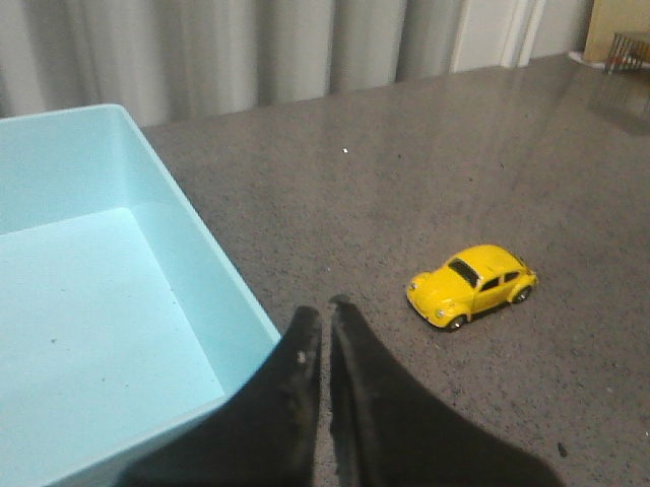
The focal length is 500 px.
<question>Which one is more distant from the lens: the surface at (220, 36) or the surface at (367, 28)?</question>
<answer>The surface at (367, 28) is the more distant one.</answer>
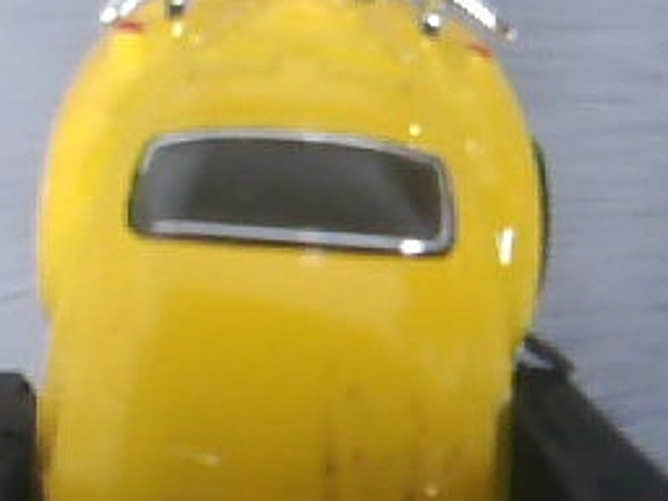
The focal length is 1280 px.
<question>Which one is more distant from the lens: the surface at (202, 468) or the surface at (202, 6)?</question>
<answer>The surface at (202, 6) is the more distant one.</answer>
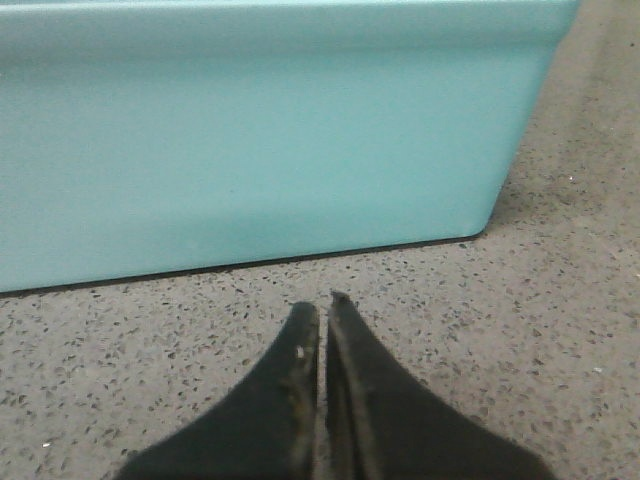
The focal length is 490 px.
<question>Which one is more distant from the lens: the surface at (551, 174) or the surface at (281, 242)?</question>
<answer>The surface at (551, 174) is the more distant one.</answer>
